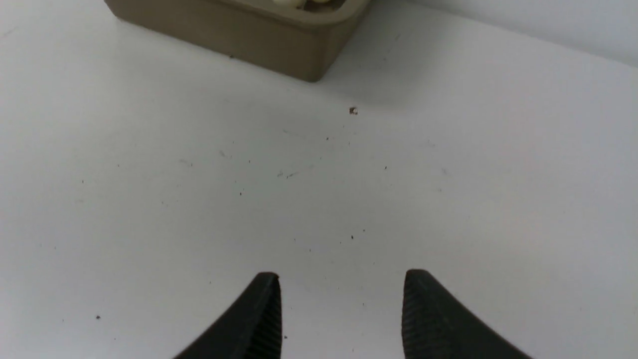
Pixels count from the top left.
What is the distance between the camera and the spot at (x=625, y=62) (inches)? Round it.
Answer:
About 20 in from the camera.
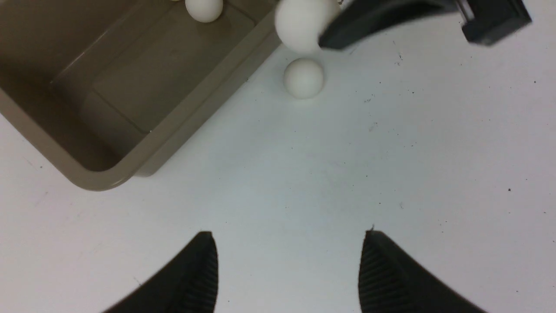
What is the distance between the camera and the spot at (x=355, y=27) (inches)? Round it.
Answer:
About 9 in from the camera.
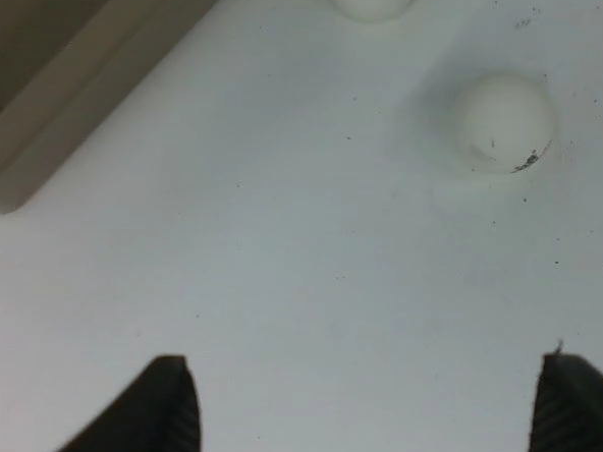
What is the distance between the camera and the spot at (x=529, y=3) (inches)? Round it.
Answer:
About 16 in from the camera.
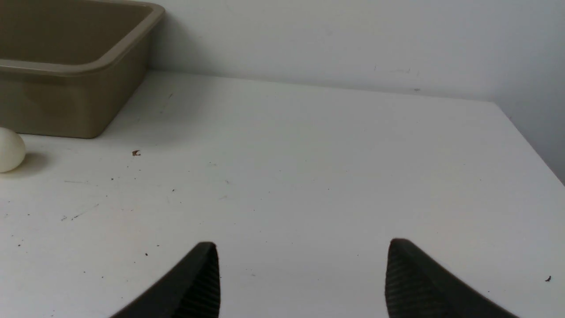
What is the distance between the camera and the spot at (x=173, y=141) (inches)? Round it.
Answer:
About 17 in from the camera.
